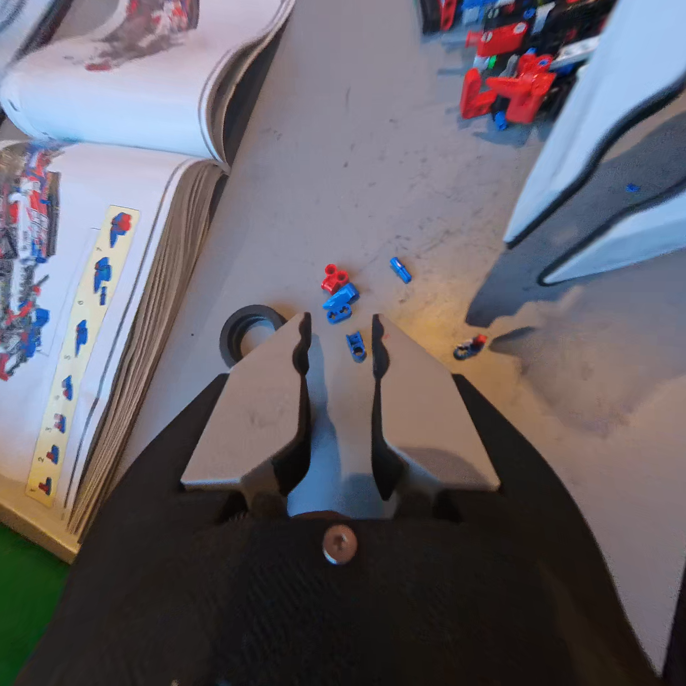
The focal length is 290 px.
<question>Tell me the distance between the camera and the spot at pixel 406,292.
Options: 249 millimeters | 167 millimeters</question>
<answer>167 millimeters</answer>
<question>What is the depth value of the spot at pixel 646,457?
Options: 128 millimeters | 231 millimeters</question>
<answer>128 millimeters</answer>
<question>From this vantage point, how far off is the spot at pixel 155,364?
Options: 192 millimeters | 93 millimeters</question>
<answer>192 millimeters</answer>
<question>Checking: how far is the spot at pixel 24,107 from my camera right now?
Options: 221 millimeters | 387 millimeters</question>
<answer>221 millimeters</answer>
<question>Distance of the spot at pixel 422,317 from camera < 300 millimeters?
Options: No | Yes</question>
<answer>Yes</answer>
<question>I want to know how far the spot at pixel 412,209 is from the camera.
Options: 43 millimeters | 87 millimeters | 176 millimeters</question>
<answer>176 millimeters</answer>
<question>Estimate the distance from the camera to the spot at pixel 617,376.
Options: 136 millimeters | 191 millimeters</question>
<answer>136 millimeters</answer>
